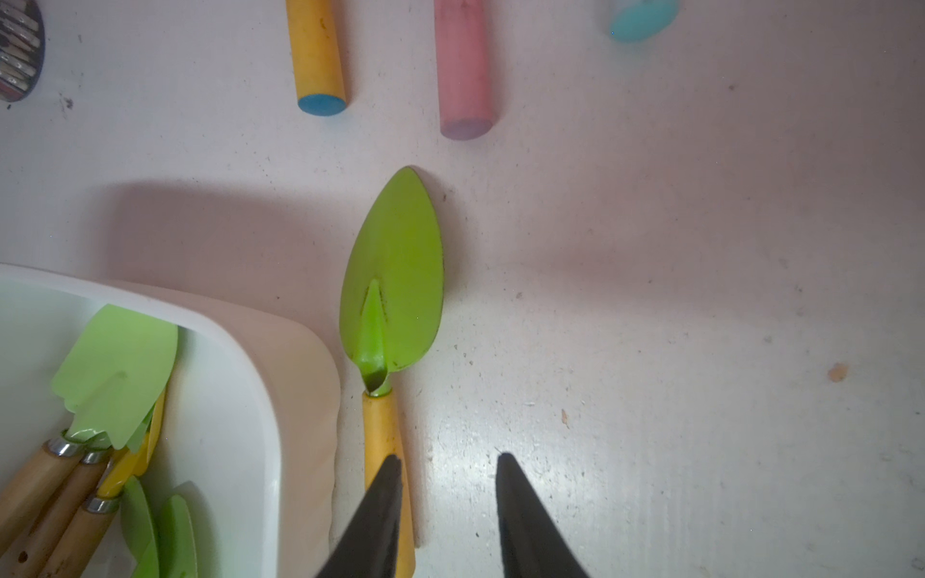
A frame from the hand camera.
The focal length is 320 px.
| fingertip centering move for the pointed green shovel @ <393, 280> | Left: 1.1 inches, up: 0.8 inches. |
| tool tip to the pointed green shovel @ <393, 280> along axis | 3.3 inches. |
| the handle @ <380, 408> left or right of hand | Left. |
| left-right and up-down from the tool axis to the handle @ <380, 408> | Left: 1.3 inches, down: 1.4 inches. |
